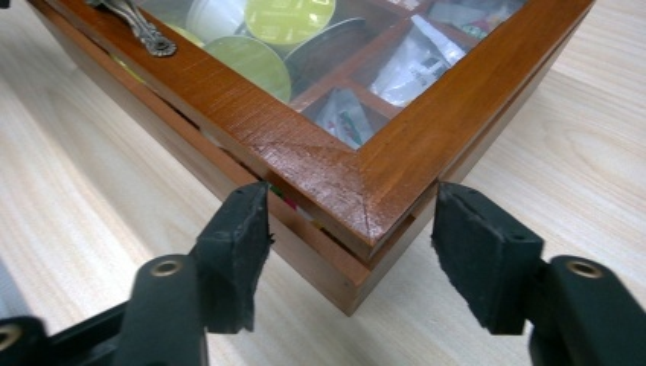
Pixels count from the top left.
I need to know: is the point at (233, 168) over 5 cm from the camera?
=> yep
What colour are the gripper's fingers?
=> The gripper's fingers are black.
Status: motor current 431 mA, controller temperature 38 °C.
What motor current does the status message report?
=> The reported motor current is 431 mA.
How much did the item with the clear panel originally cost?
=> The original cost cannot be determined from the photo.
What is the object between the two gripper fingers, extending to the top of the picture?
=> It is a wooden box with a transparent lid panel and divided compartments.
